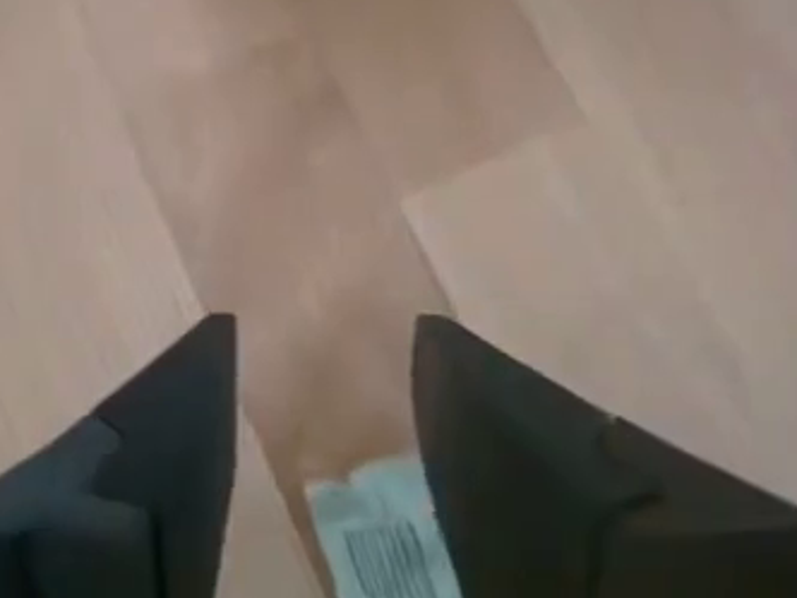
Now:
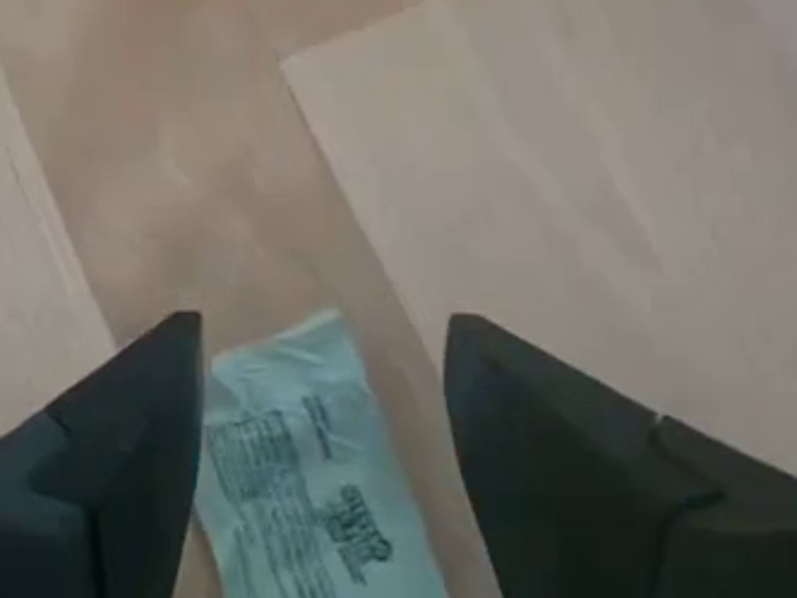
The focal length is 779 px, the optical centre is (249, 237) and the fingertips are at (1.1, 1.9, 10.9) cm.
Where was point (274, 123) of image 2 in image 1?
[396, 257]
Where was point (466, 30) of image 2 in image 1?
[565, 164]
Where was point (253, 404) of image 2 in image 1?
[387, 515]
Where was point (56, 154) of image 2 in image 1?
[206, 286]
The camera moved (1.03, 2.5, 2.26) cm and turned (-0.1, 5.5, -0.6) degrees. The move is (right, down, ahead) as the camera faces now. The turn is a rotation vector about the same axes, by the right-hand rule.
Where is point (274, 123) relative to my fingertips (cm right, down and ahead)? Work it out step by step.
Match in image 1: (396, 257)
Lens distortion: small
Corrected for the turn = (396, 257) rotated by (0.1, -5.5, 0.6) degrees = (319, 257)
Shift in y = 257 - 123 = 134 px
Pixels from centre = 257 - 237 = 20 px
Depth = (focal length * move down - pixels from centre * move ahead) / shift = (779 * 2.5 - 20 * 2.26) / 134 = (1947.5 - 45.2) / 134 = 1902.3 / 134 = 14.2 cm
Right of the camera = (x - centre x) * depth / focal length = (274 - 249) * 14.2 / 779 = 0.5 cm
Down from the camera = (y - centre y) * depth / focal length = (123 - 237) * 14.2 / 779 = -2.1 cm
From the fingertips = (right, down, depth) - fingertips = (0.5, -2.1, 14.2) - (1.1, 1.9, 10.9) = (-0.6, -4.0, 3.3) cm
Between the fingers? no
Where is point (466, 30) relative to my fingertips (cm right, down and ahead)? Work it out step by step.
Match in image 1: (565, 164)
Lens distortion: small
Corrected for the turn = (565, 164) rotated by (0.1, -5.5, 0.6) degrees = (482, 168)
Shift in y = 168 - 30 = 138 px
Pixels from centre = 168 - 237 = -69 px
Depth = (focal length * move down - pixels from centre * move ahead) / shift = (779 * 2.5 - (-69) * 2.26) / 138 = (1947.5 - (-155.94)) / 138 = 2103.44 / 138 = 15.2 cm
Right of the camera = (x - centre x) * depth / focal length = (466 - 249) * 15.2 / 779 = 4.2 cm
Down from the camera = (y - centre y) * depth / focal length = (30 - 237) * 15.2 / 779 = -4.0 cm
From the fingertips = (right, down, depth) - fingertips = (4.2, -4.0, 15.2) - (1.1, 1.9, 10.9) = (3.1, -5.9, 4.3) cm
Between the fingers? no
